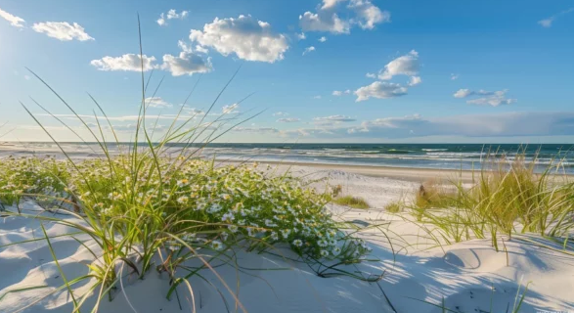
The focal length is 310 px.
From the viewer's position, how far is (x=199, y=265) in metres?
2.07

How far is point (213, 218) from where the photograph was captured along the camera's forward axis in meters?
2.32

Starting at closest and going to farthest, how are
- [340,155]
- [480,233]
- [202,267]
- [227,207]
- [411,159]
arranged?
[202,267], [227,207], [480,233], [411,159], [340,155]

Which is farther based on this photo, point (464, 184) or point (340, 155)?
point (340, 155)

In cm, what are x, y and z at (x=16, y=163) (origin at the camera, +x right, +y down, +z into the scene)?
(-422, 12, 476)

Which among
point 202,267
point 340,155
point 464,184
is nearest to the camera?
point 202,267

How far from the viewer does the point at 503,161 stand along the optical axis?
428 centimetres

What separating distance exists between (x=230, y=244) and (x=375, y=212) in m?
4.49

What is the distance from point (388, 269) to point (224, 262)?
4.67 feet

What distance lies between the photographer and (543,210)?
3.31 meters

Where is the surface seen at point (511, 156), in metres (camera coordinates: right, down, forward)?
(21.69, 0.06, 30.54)

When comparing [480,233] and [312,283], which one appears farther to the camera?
[480,233]

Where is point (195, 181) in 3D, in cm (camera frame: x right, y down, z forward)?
(-77, 21, 259)

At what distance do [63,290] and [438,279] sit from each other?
2659 millimetres

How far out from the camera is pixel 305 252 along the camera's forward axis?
2577mm

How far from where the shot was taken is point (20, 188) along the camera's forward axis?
4.14m

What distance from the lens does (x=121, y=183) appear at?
230cm

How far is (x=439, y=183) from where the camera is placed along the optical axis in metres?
9.15

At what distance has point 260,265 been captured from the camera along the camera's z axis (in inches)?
86.3

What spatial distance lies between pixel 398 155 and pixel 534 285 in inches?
1360

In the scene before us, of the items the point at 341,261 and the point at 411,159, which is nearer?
the point at 341,261

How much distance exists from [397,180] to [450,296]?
13320 mm

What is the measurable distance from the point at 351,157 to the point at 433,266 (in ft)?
96.2
